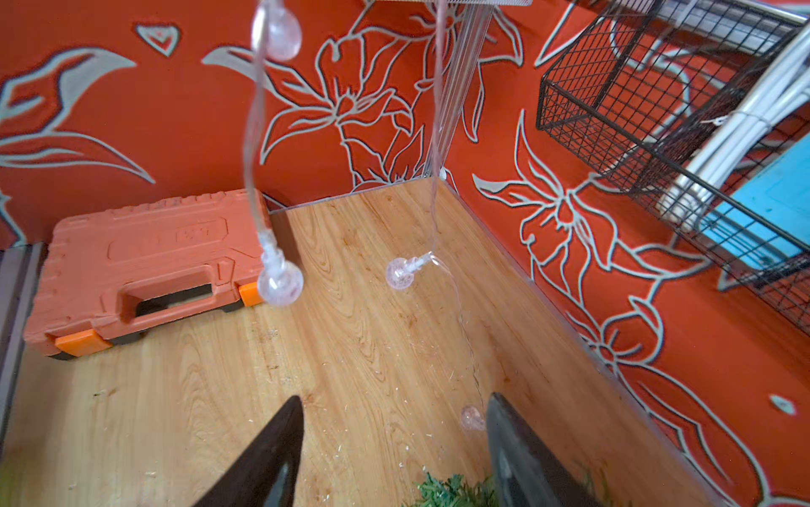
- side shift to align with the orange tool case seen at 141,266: Left 13.3 in
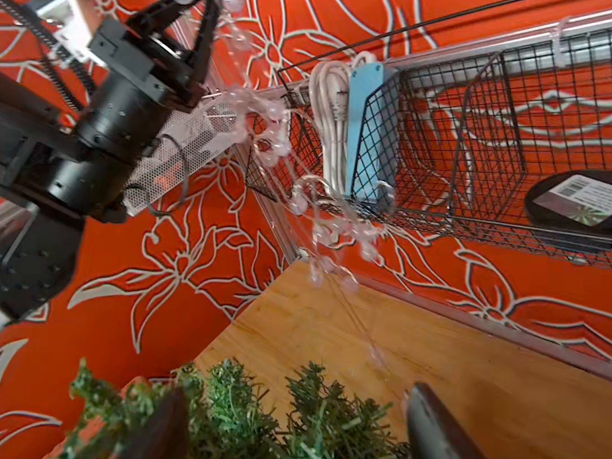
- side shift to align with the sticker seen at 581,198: Right 9.0 in
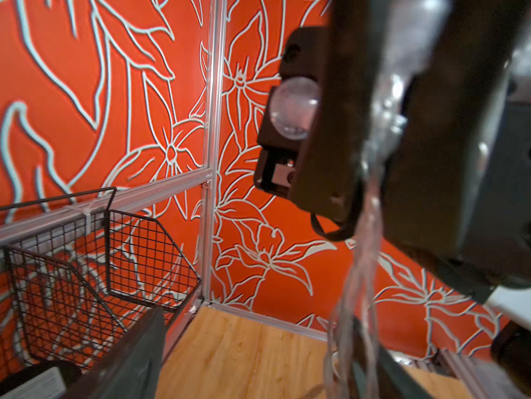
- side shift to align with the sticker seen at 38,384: Left 7.4 in
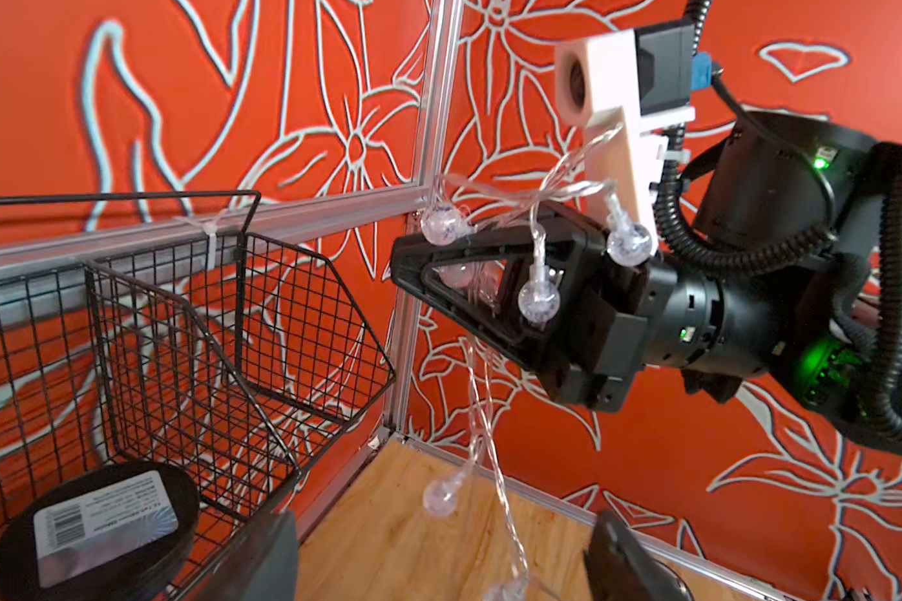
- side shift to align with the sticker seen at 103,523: Left 6.8 in
